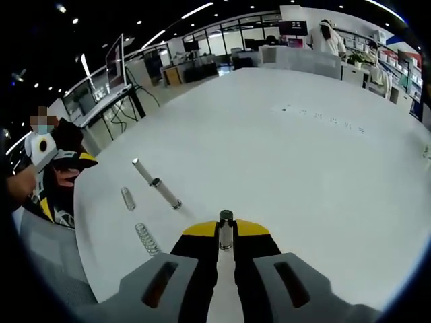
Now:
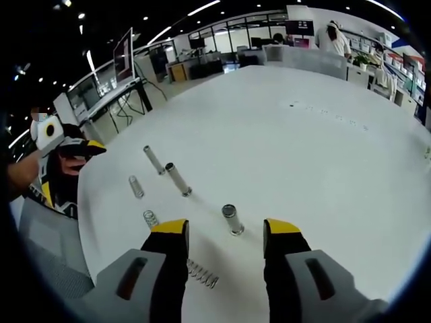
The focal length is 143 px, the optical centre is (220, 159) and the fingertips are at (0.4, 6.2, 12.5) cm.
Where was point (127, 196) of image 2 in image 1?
[120, 208]
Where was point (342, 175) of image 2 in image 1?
[336, 181]
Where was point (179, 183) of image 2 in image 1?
[168, 196]
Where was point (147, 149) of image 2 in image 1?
[136, 162]
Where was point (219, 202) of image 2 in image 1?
[209, 215]
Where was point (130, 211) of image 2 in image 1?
[124, 223]
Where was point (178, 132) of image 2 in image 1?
[169, 142]
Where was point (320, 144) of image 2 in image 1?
[314, 149]
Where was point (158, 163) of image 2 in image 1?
[148, 175]
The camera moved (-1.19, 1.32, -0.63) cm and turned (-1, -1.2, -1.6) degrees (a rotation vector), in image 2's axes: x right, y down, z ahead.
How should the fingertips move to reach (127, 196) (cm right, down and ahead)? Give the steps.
In image 1: (120, 208)
Lens distortion: too large to triangulate
Depth by eye ~ 21.7 cm
Right of the camera ~ -17.3 cm
Down from the camera ~ 6.9 cm
From the fingertips = (right, down, depth) - fingertips = (-17.3, 6.9, 21.7) - (0.4, 6.2, 12.5) = (-17.7, 0.7, 9.2) cm
If I closed now, would that point be between the fingertips? no
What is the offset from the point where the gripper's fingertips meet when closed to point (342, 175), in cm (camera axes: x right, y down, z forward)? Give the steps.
In image 1: (336, 181)
Lens distortion: too large to triangulate
Depth by eye ~ 15.9 cm
Right of the camera ~ 18.7 cm
Down from the camera ~ 2.6 cm
From the fingertips = (right, down, depth) - fingertips = (18.7, 2.6, 15.9) - (0.4, 6.2, 12.5) = (18.3, -3.6, 3.4) cm
If I closed now, would that point be between the fingertips? no
